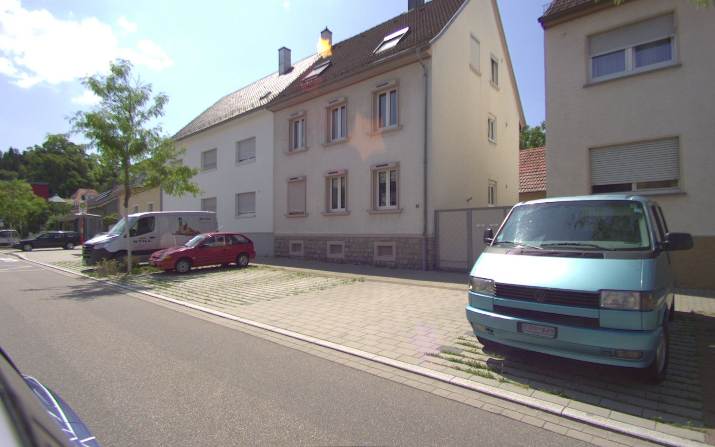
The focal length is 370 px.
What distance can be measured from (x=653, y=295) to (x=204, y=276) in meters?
12.4

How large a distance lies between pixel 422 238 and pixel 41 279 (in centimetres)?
1324

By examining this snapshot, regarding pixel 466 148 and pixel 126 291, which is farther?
pixel 466 148

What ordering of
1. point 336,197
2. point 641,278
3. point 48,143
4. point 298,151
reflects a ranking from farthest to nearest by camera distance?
point 298,151, point 336,197, point 48,143, point 641,278

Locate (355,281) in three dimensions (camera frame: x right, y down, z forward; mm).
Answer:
(108, 1680, 10923)

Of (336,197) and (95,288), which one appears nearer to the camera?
(95,288)

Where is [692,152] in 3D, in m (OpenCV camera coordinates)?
(7.55, -1.50, 8.23)

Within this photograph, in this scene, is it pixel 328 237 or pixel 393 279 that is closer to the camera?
pixel 393 279

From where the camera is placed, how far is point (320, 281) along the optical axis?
11.2 meters

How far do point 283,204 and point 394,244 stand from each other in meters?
6.69

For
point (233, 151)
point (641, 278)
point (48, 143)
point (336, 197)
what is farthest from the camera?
point (233, 151)

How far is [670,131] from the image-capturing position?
8.49 metres

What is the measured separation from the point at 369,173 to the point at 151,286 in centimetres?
821

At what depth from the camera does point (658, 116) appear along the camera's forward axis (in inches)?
340

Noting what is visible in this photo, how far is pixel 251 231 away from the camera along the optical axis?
19475 millimetres

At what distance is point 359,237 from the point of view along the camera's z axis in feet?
47.5

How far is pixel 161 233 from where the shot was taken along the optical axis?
15.6 meters

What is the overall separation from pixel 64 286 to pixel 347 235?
9.30 m

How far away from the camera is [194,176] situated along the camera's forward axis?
46.0ft

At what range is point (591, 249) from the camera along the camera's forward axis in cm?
361

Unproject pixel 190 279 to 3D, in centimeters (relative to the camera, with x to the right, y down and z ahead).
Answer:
(-524, 181, 1207)

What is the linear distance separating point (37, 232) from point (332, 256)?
70.9m

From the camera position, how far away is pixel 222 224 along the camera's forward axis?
21.4 metres
